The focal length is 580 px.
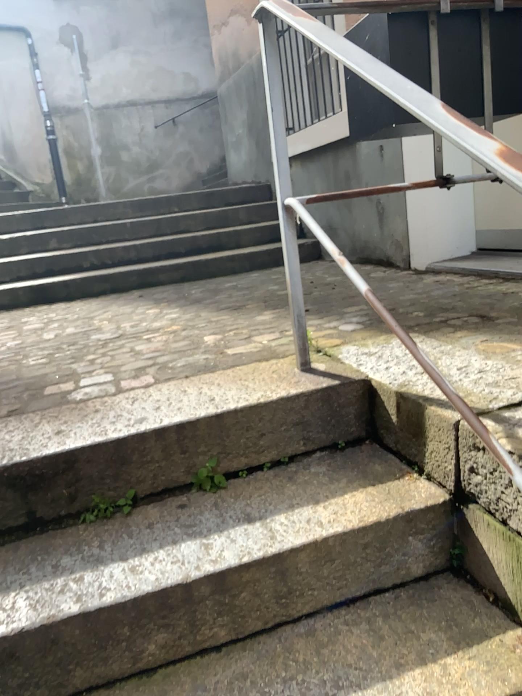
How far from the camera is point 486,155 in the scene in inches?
29.3

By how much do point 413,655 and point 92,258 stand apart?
3.63m

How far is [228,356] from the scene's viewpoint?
70.6 inches

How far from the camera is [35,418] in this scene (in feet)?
4.79

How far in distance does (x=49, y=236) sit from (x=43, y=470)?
11.1ft

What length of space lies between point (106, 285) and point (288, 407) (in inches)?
107

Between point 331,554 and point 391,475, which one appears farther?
point 391,475

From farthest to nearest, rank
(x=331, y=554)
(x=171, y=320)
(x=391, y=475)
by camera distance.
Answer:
(x=171, y=320) > (x=391, y=475) > (x=331, y=554)

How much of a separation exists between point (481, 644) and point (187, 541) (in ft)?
1.87

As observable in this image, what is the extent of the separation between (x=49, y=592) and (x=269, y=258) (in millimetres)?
3312

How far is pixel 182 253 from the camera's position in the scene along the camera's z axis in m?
4.22

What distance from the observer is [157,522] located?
125 centimetres

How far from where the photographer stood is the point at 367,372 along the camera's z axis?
1495 mm

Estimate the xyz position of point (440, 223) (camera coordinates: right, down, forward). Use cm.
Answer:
(94, -61, 304)

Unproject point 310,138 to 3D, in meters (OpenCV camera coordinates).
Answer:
(0.35, -1.39, 4.03)

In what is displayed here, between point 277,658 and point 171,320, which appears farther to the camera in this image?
point 171,320

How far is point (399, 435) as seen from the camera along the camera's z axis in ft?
4.51

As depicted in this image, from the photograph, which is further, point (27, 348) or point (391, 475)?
point (27, 348)

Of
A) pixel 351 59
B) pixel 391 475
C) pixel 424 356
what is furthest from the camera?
pixel 424 356

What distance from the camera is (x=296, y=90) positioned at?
447cm

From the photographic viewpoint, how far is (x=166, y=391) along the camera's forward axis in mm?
1519

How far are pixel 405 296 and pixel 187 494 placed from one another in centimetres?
136

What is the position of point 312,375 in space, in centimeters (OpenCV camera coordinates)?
(14, 9, 150)
